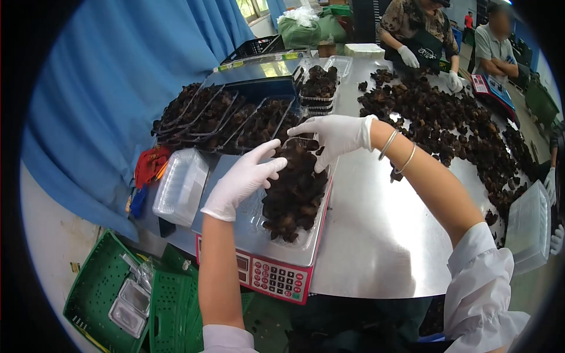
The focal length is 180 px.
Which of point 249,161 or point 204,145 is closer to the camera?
point 249,161

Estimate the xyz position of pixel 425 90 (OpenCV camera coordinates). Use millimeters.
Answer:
(570, -388, 567)

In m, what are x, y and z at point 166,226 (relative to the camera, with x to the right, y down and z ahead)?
(-0.462, 0.170, 0.512)

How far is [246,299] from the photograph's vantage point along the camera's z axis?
39.58 inches

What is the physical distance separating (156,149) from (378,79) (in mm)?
1115

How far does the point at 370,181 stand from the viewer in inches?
18.18

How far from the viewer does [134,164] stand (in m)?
0.68

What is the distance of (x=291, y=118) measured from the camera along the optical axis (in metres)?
0.56

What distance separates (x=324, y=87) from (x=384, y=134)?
43.8cm

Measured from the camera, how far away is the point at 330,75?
2.006 feet

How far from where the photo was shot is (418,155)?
204mm

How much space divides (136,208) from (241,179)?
30.52 inches

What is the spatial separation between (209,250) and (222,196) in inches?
3.13

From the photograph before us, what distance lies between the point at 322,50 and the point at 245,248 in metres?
2.30

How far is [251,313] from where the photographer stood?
3.363ft

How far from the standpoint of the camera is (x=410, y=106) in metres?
0.54

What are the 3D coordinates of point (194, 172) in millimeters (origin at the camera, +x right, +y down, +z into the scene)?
(-314, -21, 501)

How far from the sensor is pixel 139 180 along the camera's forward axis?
64.7 cm

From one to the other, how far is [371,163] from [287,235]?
319mm
